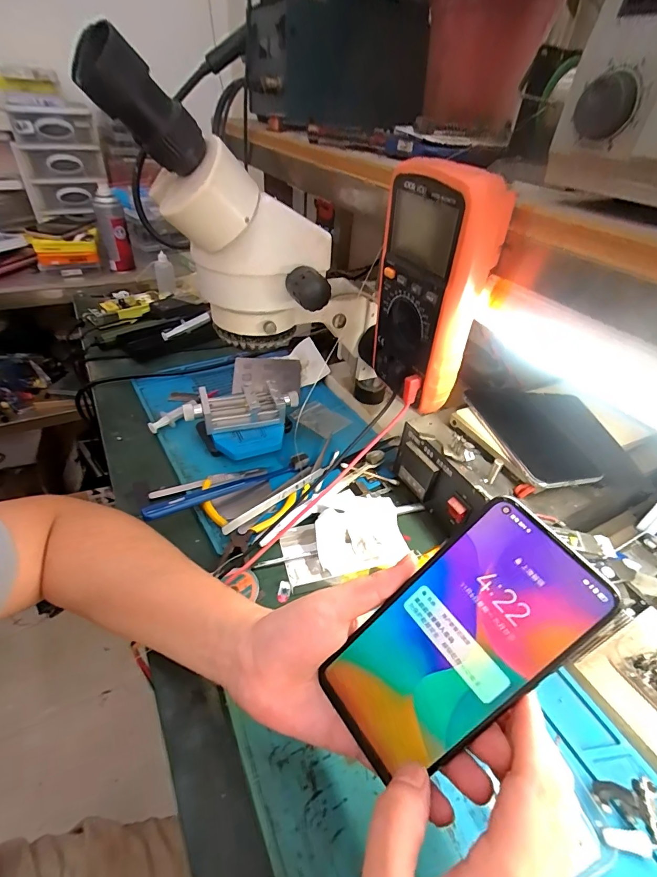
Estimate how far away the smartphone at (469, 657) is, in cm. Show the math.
Edges: (358, 745), (566, 545)
Actual size across the line of sight ≈ 15.5 cm
Apparent size = √((566 − 358)² + (745 − 545)²) = 289 px
Focal length ≈ 400 px
Depth = focal length × actual size ÷ apparent size = 400 × 15.5 ÷ 289 = 21.5 cm
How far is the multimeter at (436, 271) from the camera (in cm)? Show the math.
Edges: (482, 169), (417, 411)
Actual size across the line of sight ≈ 20.2 cm
Apparent size = √((482 − 417)² + (411 − 169)²) = 251 px
Depth = focal length × actual size ÷ apparent size = 400 × 20.2 ÷ 251 = 32.2 cm
